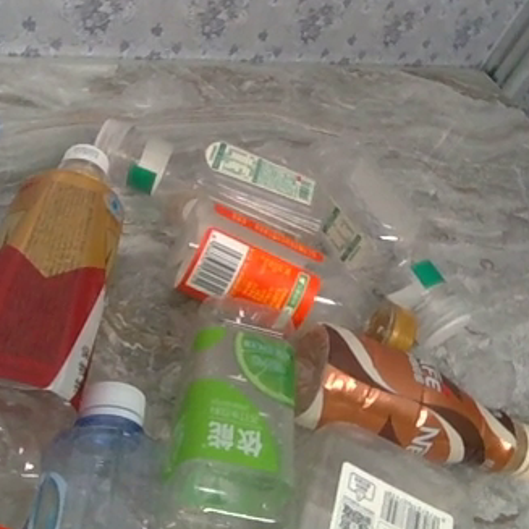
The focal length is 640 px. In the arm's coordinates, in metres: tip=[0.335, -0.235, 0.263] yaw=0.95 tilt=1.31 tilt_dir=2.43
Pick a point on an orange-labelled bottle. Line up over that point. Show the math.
Orange-labelled bottle: pixel (245, 272)
Spot straight below the gripper: below the image
Error right in the image ≈ 0.064 m
Error up in the image ≈ 0.198 m
Image right, in the arm's axes = (cos(yaw), sin(yaw)) = (cos(0.95), sin(0.95)) = (0.582, 0.813)
Image up, in the arm's axes = (-sin(yaw), cos(yaw)) = (-0.813, 0.582)
Move = error right * image right + error up * image up = 0.064 * (0.582, 0.813) + 0.198 * (-0.813, 0.582) = (-0.124, 0.167) m
Goal = tip + move = (0.335, -0.235) + (-0.124, 0.167) = (0.211, -0.068) m
Length of the move = sqrt((-0.124)^2 + 0.167^2) = 0.208 m
Lined up already (within 0.02 m)? 0.208 >= 0.02, so no
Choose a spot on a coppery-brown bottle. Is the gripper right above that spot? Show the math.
Coppery-brown bottle: pixel (405, 392)
Spot straight below the gripper: below the image
Error right in the image ≈ 0.154 m
Error up in the image ≈ 0.137 m
Image right, in the arm's axes = (cos(yaw), sin(yaw)) = (cos(0.95), sin(0.95)) = (0.582, 0.813)
Image up, in the arm's axes = (-sin(yaw), cos(yaw)) = (-0.813, 0.582)
Move = error right * image right + error up * image up = 0.154 * (0.582, 0.813) + 0.137 * (-0.813, 0.582) = (-0.022, 0.205) m
Goal = tip + move = (0.335, -0.235) + (-0.022, 0.205) = (0.313, -0.030) m
Length of the move = sqrt((-0.022)^2 + 0.205^2) = 0.206 m
Lined up (within 0.02 m)? 0.206 >= 0.02, so no
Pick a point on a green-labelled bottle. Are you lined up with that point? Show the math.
Green-labelled bottle: pixel (230, 423)
Spot straight below the gripper: below the image
Error right in the image ≈ 0.057 m
Error up in the image ≈ 0.103 m
Image right, in the arm's axes = (cos(yaw), sin(yaw)) = (cos(0.95), sin(0.95)) = (0.582, 0.813)
Image up, in the arm's axes = (-sin(yaw), cos(yaw)) = (-0.813, 0.582)
Move = error right * image right + error up * image up = 0.057 * (0.582, 0.813) + 0.103 * (-0.813, 0.582) = (-0.051, 0.106) m
Goal = tip + move = (0.335, -0.235) + (-0.051, 0.106) = (0.284, -0.129) m
Length of the move = sqrt((-0.051)^2 + 0.106^2) = 0.118 m
Lined up (within 0.02 m)? 0.118 >= 0.02, so no
